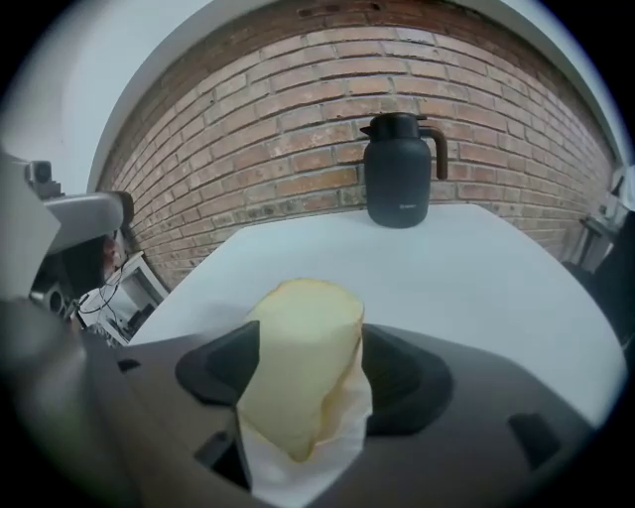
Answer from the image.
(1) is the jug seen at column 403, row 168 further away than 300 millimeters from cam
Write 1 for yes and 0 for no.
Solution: 0
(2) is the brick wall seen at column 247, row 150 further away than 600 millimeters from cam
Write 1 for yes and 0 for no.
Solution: 0
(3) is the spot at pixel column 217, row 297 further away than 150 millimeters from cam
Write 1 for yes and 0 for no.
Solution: 1
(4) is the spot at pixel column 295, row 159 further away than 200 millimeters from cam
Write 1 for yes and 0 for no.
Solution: 1
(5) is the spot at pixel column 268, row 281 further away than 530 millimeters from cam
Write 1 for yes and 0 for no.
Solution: 0
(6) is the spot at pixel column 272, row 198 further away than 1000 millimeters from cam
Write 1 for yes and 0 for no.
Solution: 0
